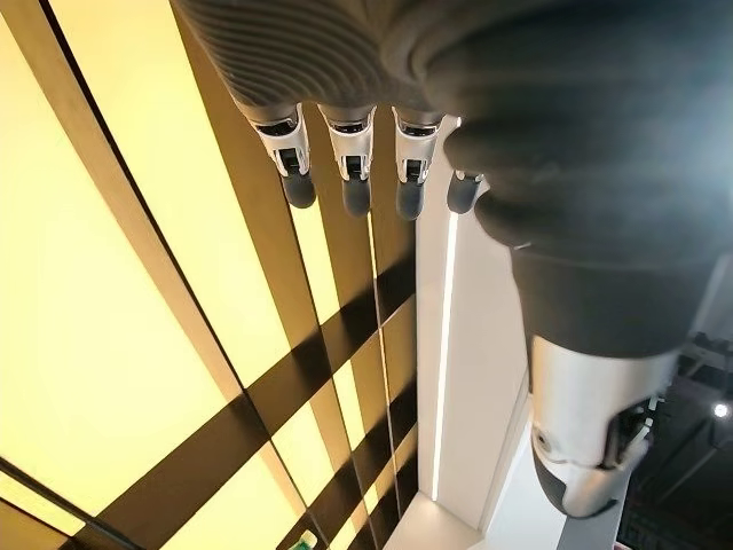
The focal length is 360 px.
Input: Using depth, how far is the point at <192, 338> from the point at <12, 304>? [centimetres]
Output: My estimate is 30.7 cm.
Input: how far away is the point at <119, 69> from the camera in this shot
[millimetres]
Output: It's roughly 552 mm from the lens.
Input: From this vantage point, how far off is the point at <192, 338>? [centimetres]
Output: It's 80.1 cm away.
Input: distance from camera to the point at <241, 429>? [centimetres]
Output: I'd estimate 90.4 cm.
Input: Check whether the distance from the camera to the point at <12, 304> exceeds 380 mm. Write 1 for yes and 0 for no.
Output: 1
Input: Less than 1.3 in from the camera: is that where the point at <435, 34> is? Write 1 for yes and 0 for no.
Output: 0
